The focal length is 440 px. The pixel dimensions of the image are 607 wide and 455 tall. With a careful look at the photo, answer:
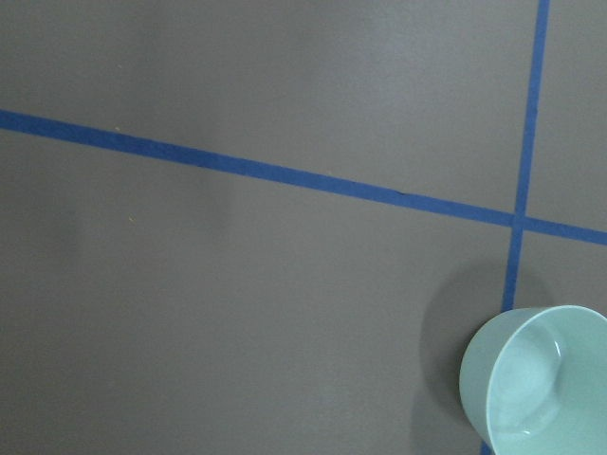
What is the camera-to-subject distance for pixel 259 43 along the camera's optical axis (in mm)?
270

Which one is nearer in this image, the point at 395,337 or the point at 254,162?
the point at 254,162

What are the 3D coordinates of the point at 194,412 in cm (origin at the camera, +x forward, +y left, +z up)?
(26.7, 6.6, -11.1)

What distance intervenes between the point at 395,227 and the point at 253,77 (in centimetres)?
13.3

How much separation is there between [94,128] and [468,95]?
243 millimetres

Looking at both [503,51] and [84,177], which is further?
[503,51]

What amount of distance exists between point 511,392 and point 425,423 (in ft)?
0.225

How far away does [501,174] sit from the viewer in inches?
12.46

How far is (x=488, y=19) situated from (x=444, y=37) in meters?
0.039

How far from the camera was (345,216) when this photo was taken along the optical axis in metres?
0.288

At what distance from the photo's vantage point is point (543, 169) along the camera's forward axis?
326 millimetres

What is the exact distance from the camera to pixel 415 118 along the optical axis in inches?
11.74

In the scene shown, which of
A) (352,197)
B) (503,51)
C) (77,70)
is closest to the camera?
(77,70)

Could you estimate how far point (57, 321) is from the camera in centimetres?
24.6

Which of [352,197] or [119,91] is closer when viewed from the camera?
[119,91]

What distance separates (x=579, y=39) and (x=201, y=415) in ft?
1.244

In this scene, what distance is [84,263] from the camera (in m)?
0.249

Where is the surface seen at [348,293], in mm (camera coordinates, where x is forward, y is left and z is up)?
(289, -30, -42)

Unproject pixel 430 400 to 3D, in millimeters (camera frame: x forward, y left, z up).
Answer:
(307, -88, -119)

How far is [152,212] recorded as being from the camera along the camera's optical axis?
25.7cm

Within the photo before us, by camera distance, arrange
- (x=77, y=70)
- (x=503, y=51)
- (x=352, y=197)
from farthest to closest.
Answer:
1. (x=503, y=51)
2. (x=352, y=197)
3. (x=77, y=70)

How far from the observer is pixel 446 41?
302mm

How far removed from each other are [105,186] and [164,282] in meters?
0.065
